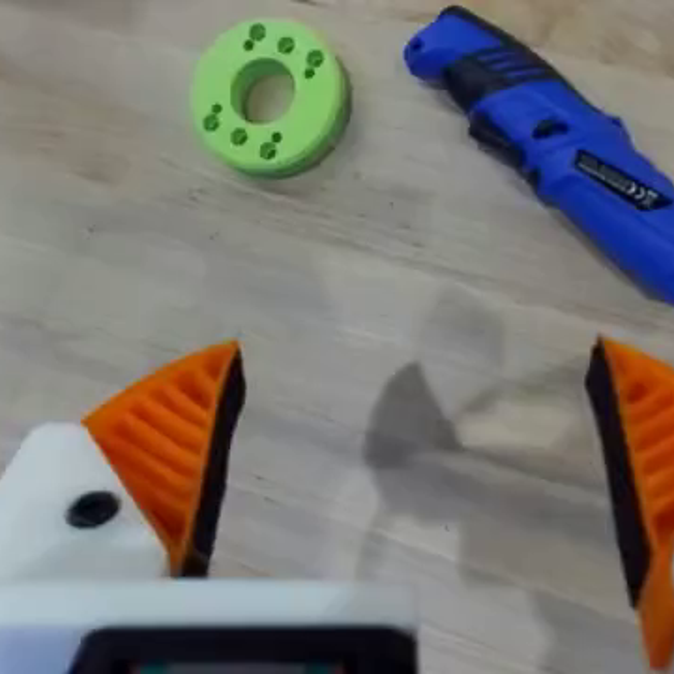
<question>How wide must the gripper open to fit around the green round disc, in millimeters? No need to be exact. Just the number.</question>
<answer>92</answer>
<question>How far into the scene is the blue screwdriver, counting from the camera, in millimeters? No need to be exact. Just the number.</question>
<answer>340</answer>
<question>Estimate depth: the green round disc. Answer in millimeters. No need to be exact. Just the number.</question>
<answer>385</answer>
